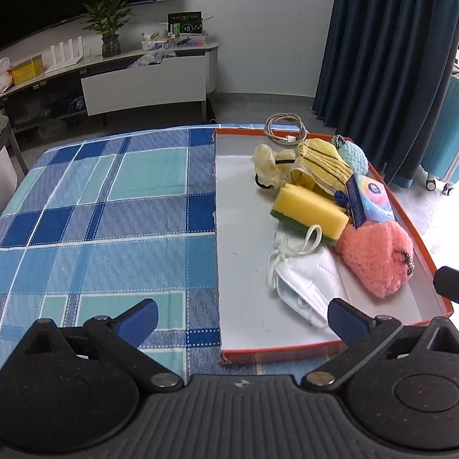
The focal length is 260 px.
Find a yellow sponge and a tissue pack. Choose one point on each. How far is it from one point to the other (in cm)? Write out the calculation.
Yellow sponge: at (310, 213), depth ≈ 23.0 cm
Tissue pack: at (368, 201), depth ≈ 27.2 cm
Offset across the image ≈ 8.3 cm
Depth offset = 27.2 − 23.0 = 4.2 cm
Total distance = √(offset across the image² + depth offset²) = √(8.3² + 4.2²) = 9.3 cm
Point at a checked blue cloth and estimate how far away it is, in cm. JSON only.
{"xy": [85, 211], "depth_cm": 31.5}
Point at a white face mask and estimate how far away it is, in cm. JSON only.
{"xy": [308, 278], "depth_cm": 22.3}
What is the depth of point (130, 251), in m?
0.278
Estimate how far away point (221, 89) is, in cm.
153.4
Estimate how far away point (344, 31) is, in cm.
105.8
